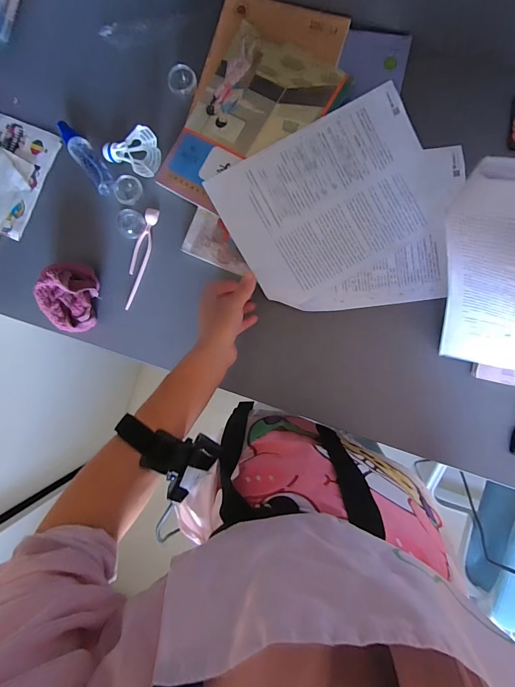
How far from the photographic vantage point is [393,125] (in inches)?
18.62

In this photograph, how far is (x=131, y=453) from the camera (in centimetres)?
32.4

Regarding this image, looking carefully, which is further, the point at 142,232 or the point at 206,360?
the point at 142,232

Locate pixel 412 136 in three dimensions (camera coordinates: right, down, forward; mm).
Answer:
(222, -298, 478)

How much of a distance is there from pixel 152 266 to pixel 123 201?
10.4 centimetres

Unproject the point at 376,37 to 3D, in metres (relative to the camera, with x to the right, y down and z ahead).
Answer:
(0.172, -0.442, 0.477)

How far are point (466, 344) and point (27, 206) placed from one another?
0.691 m

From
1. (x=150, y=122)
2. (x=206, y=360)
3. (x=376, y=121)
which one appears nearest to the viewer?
(x=206, y=360)

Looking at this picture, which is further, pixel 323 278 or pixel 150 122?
pixel 150 122

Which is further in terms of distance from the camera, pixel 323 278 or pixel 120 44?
pixel 120 44

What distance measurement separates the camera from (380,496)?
39.8cm

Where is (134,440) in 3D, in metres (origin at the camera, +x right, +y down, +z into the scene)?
(-0.117, 0.091, 0.328)

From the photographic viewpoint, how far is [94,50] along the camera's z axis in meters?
0.530

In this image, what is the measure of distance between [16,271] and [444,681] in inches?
26.22

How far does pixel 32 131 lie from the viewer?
54.1 centimetres

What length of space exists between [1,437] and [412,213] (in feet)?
2.853

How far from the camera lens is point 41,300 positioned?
1.574ft

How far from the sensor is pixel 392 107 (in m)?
0.469

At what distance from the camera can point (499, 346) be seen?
0.459 meters

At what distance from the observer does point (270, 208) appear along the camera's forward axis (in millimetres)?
468

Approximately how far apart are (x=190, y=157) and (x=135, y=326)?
262 mm

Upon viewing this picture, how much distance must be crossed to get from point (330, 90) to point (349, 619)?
0.575 metres

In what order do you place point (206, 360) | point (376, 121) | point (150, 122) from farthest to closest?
1. point (150, 122)
2. point (376, 121)
3. point (206, 360)
